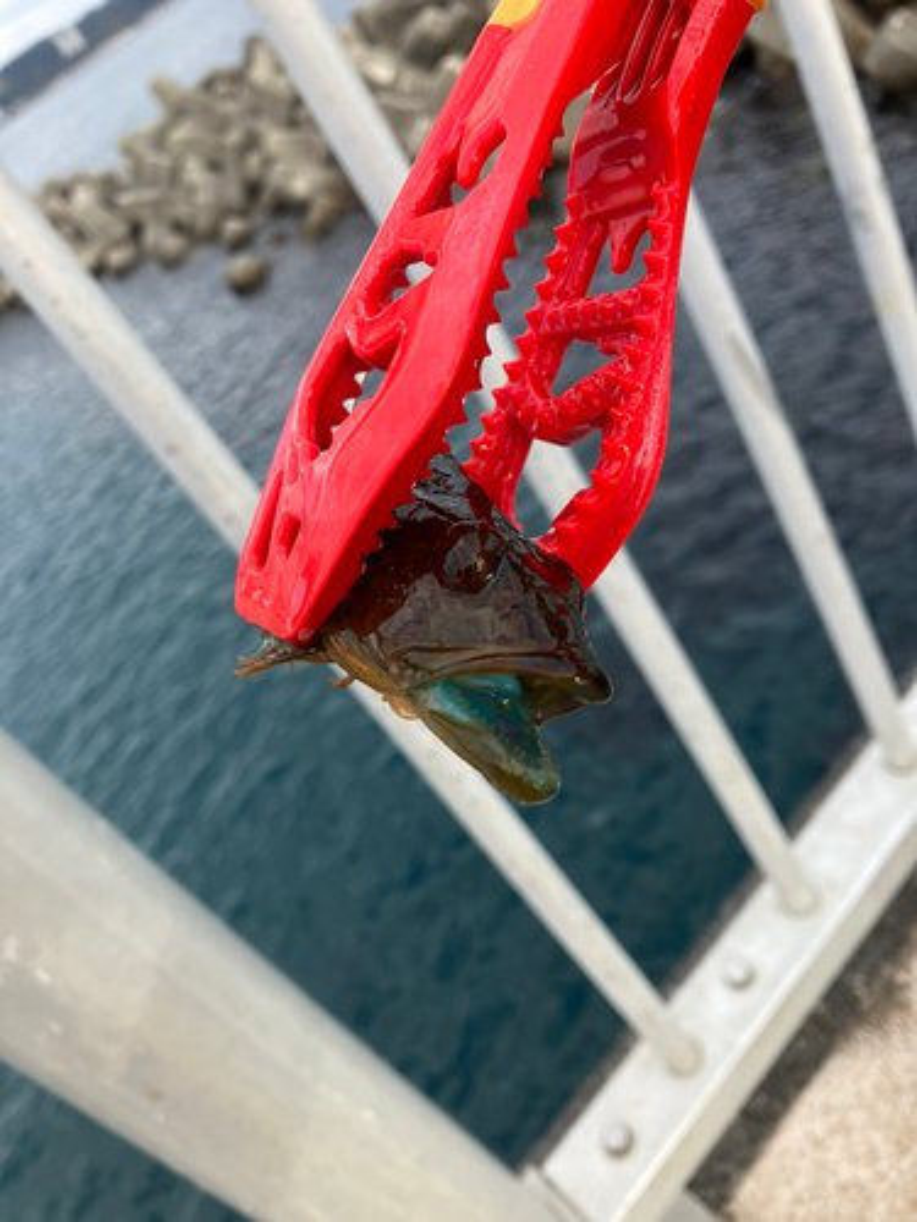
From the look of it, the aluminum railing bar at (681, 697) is 32.1 inches from the camera.
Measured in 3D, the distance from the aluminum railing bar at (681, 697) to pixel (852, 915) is 13.8 inches.
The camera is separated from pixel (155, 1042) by 22.4 inches.
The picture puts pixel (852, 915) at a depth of 40.2 inches.
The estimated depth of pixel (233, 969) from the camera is 23.8 inches.
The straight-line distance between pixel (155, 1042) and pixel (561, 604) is 13.4 inches.
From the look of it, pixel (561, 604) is 15.0 inches from the camera.
